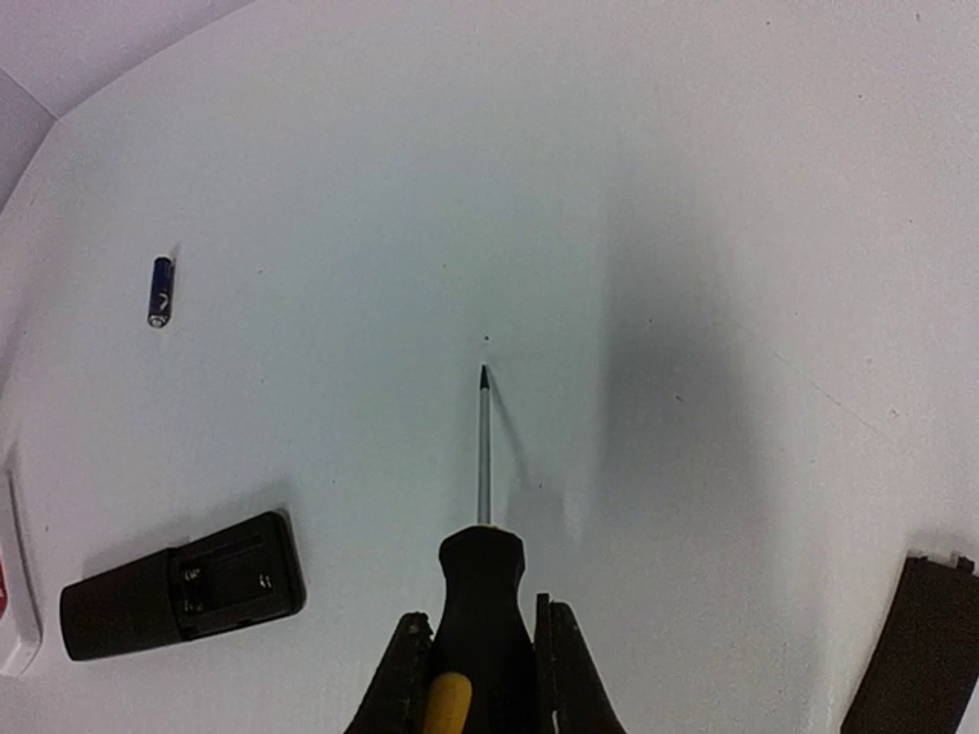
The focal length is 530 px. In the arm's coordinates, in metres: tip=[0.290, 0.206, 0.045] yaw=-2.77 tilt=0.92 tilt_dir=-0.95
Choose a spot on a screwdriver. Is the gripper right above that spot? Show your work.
Screwdriver: pixel (481, 658)
Spot straight below the gripper: (475, 636)
Offset right in the picture ≈ 0.007 m
Offset up in the picture ≈ -0.002 m
Picture right, in the arm's axes = (cos(yaw), sin(yaw)) = (cos(-2.77), sin(-2.77)) = (-0.932, -0.363)
Picture up, in the arm's axes = (-sin(yaw), cos(yaw)) = (0.363, -0.932)
Move = offset right * picture right + offset up * picture up = 0.007 * (-0.932, -0.363) + (-0.002) * (0.363, -0.932) = (-0.007, -0.001) m
New position = tip + move = (0.290, 0.206) + (-0.007, -0.001) = (0.283, 0.205) m
Length of the move = sqrt((-0.007)^2 + (-0.001)^2) = 0.007 m
Lined up (within 0.02 m)? 0.007 < 0.02, so yes
